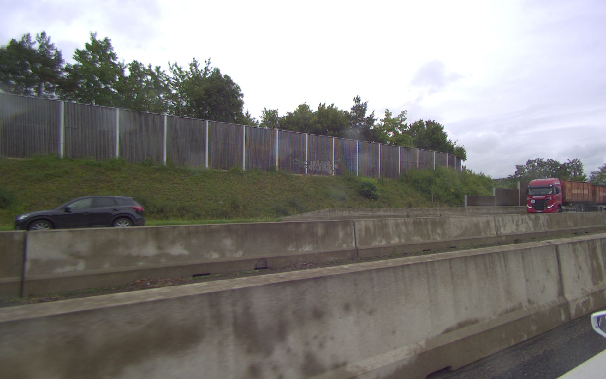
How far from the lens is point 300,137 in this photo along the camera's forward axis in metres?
38.1

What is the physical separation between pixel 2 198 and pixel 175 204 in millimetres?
14362

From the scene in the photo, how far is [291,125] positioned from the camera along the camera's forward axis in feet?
129

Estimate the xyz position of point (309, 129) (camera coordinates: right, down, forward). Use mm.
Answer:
(613, -8052, 41935)

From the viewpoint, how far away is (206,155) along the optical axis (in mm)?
32390

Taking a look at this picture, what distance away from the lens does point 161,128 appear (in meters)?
30.2

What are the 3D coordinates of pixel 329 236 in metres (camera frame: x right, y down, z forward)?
(0.54, 0.96, 7.07)

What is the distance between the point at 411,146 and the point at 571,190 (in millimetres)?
19855

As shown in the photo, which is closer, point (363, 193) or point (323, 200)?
point (323, 200)

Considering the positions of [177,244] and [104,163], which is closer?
[177,244]

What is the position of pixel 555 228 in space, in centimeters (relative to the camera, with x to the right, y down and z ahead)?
(1020, 144, 1268)

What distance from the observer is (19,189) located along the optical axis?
21434 millimetres

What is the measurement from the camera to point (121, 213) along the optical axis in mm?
13206

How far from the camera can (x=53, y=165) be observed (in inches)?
961

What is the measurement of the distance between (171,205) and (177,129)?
747 inches

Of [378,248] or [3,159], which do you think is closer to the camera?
[378,248]

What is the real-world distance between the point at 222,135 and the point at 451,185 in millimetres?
31786

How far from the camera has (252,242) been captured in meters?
6.15

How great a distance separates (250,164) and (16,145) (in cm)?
1969

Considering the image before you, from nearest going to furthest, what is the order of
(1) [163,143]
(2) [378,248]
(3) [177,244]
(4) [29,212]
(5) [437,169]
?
(3) [177,244]
(2) [378,248]
(4) [29,212]
(1) [163,143]
(5) [437,169]

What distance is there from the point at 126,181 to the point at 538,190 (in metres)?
41.4

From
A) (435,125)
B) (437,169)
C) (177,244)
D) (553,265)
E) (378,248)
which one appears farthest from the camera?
(435,125)

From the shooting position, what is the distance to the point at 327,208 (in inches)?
1022
